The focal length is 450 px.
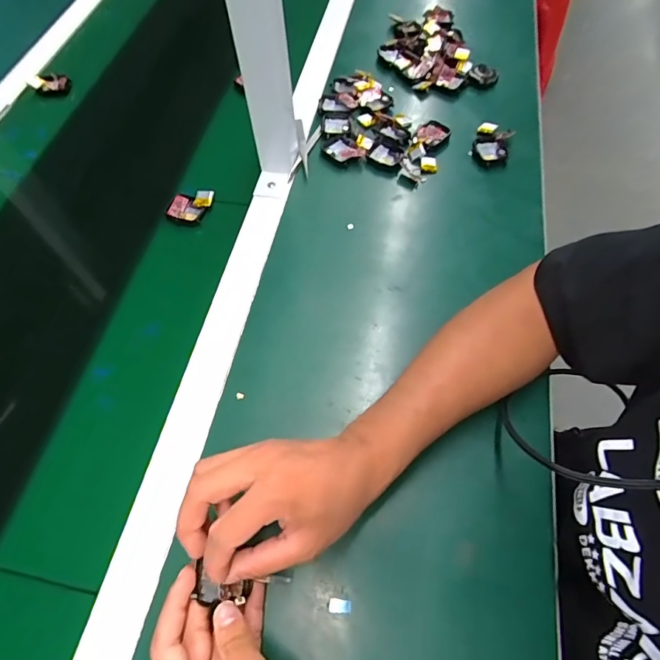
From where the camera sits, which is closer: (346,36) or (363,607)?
(363,607)

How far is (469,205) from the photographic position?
0.516 meters

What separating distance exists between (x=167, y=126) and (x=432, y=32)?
0.468 meters

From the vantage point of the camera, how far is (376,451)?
0.314 metres

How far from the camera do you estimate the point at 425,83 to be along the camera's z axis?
0.605 metres

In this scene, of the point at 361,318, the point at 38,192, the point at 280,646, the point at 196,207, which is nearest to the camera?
the point at 280,646

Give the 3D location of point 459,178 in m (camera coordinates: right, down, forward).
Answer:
(0.155, -0.181, 0.535)

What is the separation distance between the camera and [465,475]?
1.217ft

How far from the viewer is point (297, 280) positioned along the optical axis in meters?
0.478

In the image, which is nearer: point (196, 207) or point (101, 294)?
point (196, 207)

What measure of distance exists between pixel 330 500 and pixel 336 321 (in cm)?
20.3

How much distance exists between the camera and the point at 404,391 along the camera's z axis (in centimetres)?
34.7

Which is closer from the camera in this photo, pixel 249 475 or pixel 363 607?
pixel 249 475

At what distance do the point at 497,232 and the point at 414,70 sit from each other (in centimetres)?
28.4

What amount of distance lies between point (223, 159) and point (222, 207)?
1.219ft

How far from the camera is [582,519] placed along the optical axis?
0.301 m

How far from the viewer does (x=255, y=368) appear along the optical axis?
42.9 centimetres

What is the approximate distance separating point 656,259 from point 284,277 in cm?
32.3

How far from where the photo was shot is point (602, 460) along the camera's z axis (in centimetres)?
30.6

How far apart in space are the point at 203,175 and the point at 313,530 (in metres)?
0.770

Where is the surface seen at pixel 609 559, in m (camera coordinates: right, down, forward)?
(0.170, 0.139, 0.272)

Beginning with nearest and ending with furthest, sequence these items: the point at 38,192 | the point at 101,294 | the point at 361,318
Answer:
1. the point at 361,318
2. the point at 38,192
3. the point at 101,294

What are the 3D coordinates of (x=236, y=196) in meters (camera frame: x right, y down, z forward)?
(-0.191, -0.275, 0.918)
